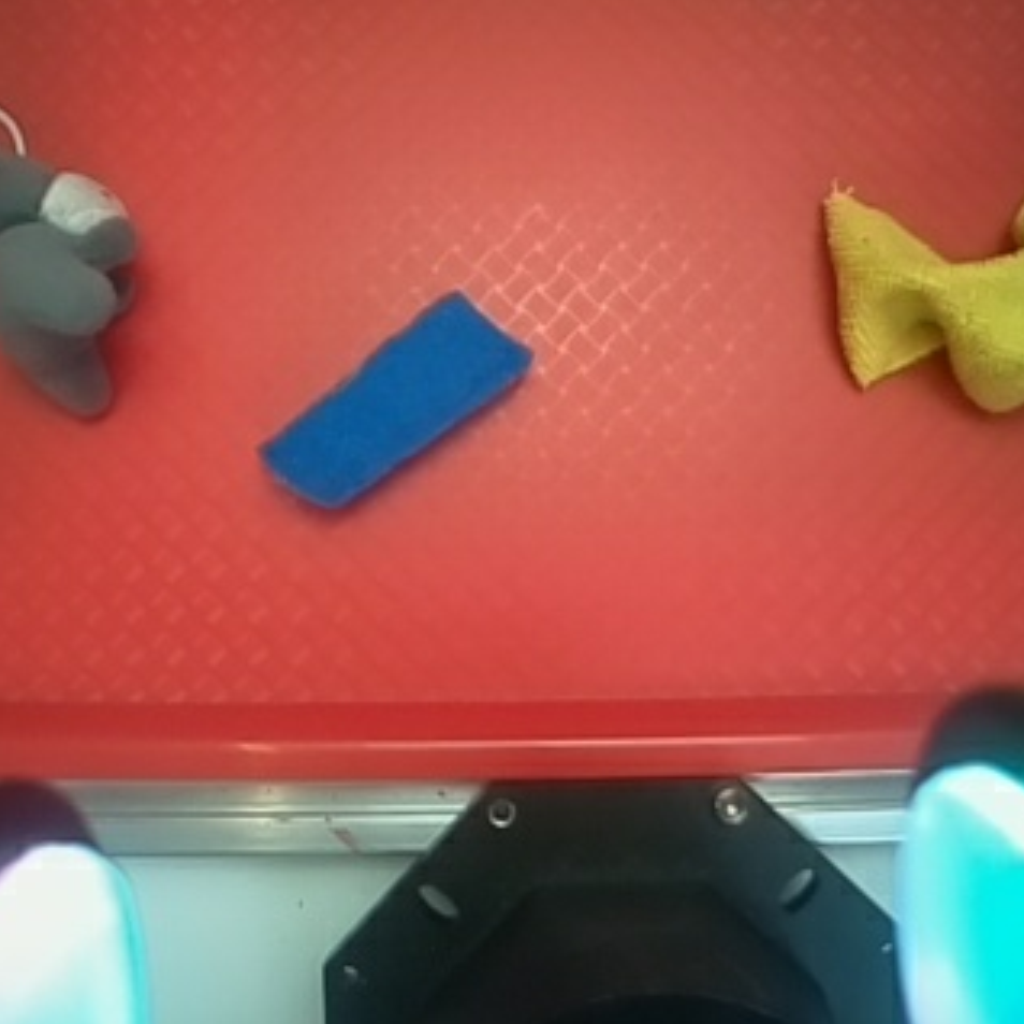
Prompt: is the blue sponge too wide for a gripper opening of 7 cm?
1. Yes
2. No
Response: 2

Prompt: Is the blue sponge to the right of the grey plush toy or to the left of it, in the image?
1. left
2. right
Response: 2

